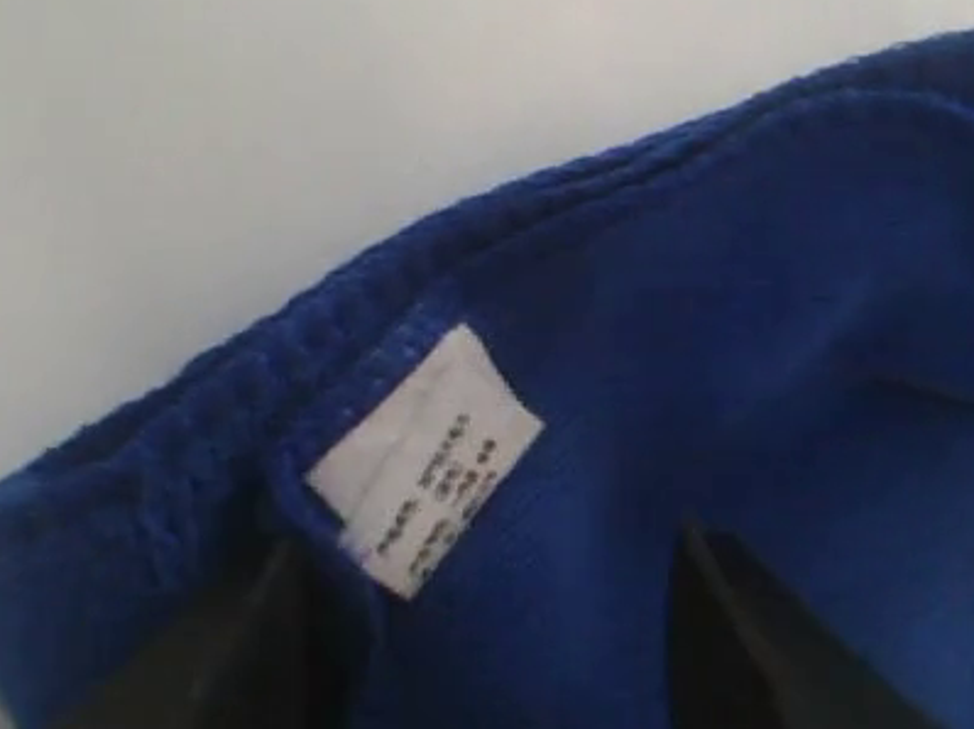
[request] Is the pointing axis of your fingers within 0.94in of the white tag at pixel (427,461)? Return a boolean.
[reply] true
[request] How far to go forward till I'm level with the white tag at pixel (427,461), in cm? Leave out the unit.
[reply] 1.5
